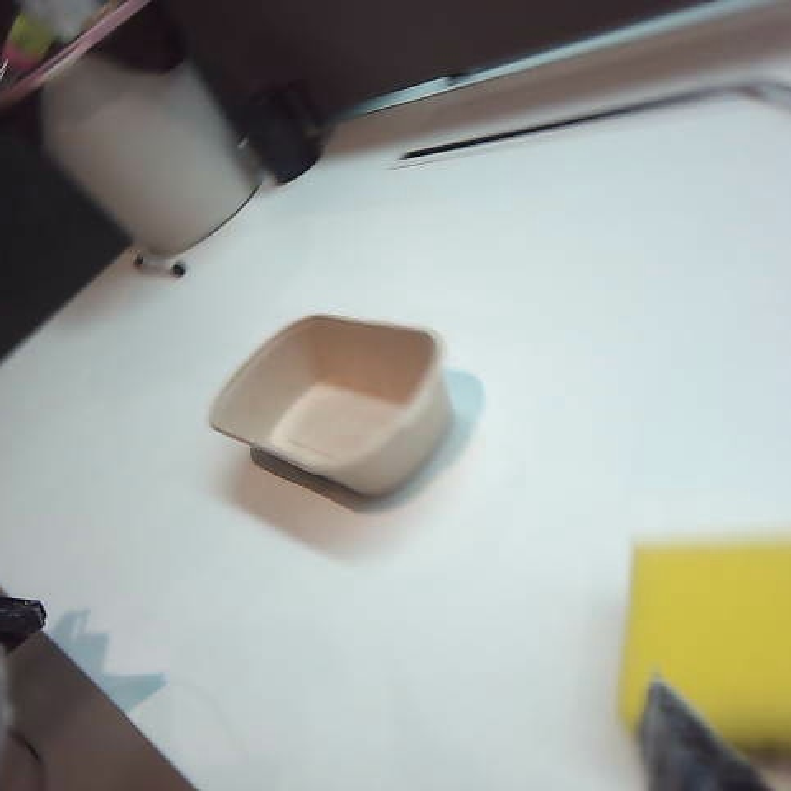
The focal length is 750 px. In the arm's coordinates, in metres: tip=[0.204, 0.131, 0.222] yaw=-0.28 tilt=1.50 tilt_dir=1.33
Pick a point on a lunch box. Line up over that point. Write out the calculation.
Lunch box: pixel (414, 346)
Where the gripper would land: below the image
Error right in the image ≈ -0.070 m
Error up in the image ≈ 0.340 m
Image right, in the arm's axes = (cos(yaw), sin(yaw)) = (cos(-0.28), sin(-0.28)) = (0.961, -0.276)
Image up, in the arm's axes = (-sin(yaw), cos(yaw)) = (0.276, 0.961)
Move = error right × image right + error up × image up = -0.070 × (0.961, -0.276) + 0.340 × (0.276, 0.961) = (0.027, 0.346) m
Target = tip + move = (0.204, 0.131) + (0.027, 0.346) = (0.231, 0.477) m
Length of the move = √(0.027² + 0.346²) = 0.347 m
Lined up already (within 0.02 m)? 0.347 ≥ 0.02, so no
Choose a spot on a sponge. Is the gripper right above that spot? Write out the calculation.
Sponge: pixel (776, 633)
Where the gripper would land: below the image
Error right in the image ≈ 0.053 m
Error up in the image ≈ 0.097 m
Image right, in the arm's axes = (cos(yaw), sin(yaw)) = (cos(-0.28), sin(-0.28)) = (0.961, -0.276)
Image up, in the arm's axes = (-sin(yaw), cos(yaw)) = (0.276, 0.961)
Move = error right × image right + error up × image up = 0.053 × (0.961, -0.276) + 0.097 × (0.276, 0.961) = (0.078, 0.079) m
Target = tip + move = (0.204, 0.131) + (0.078, 0.079) = (0.282, 0.210) m
Length of the move = √(0.078² + 0.079²) = 0.111 m
Lined up (within 0.02 m)? 0.111 ≥ 0.02, so no
